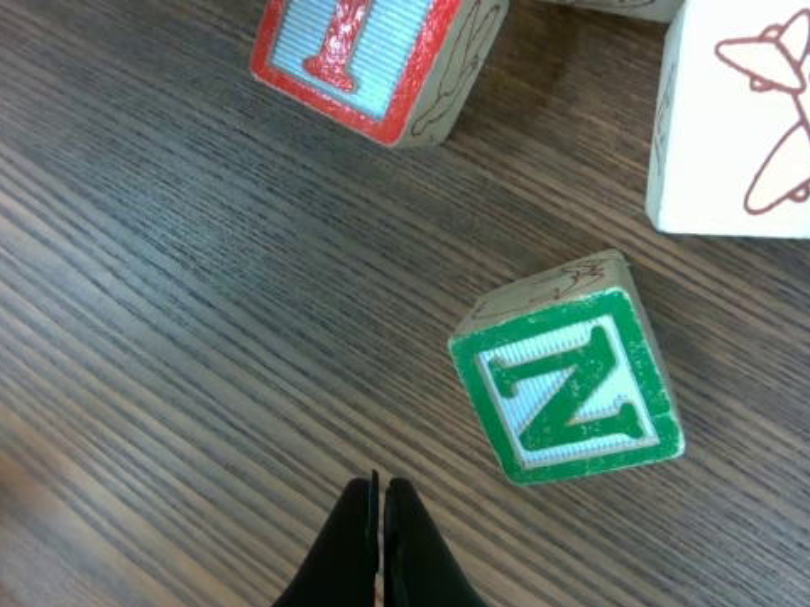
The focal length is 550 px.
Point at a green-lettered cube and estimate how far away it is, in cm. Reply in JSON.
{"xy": [552, 344], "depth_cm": 8.7}
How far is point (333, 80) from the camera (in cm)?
8.7
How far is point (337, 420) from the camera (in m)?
0.144
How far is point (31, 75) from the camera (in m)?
0.148
